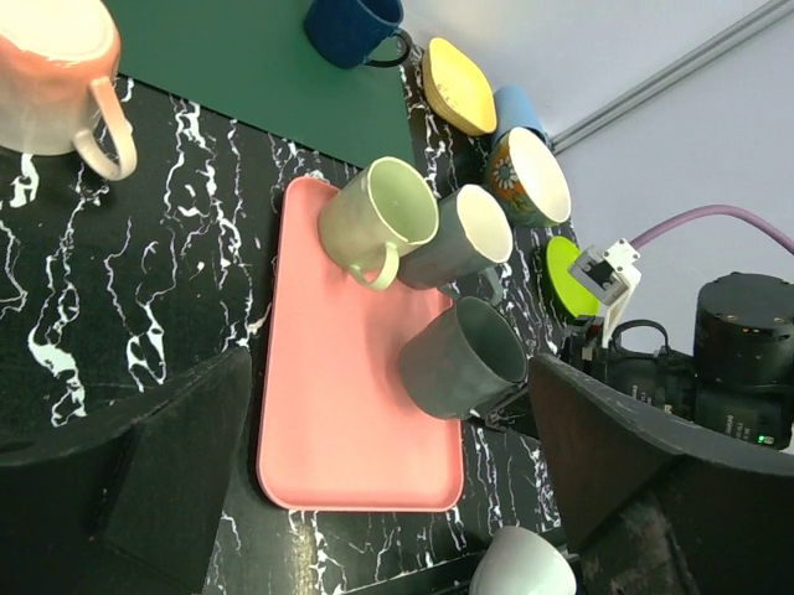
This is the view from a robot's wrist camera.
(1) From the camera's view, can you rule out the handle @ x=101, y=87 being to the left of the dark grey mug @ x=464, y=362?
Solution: No
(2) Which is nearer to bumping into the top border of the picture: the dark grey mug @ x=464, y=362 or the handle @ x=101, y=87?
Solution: The handle
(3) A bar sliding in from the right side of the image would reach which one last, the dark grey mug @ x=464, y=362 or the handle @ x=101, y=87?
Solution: The handle
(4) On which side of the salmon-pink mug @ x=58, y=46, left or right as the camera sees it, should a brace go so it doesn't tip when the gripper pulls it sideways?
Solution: Right
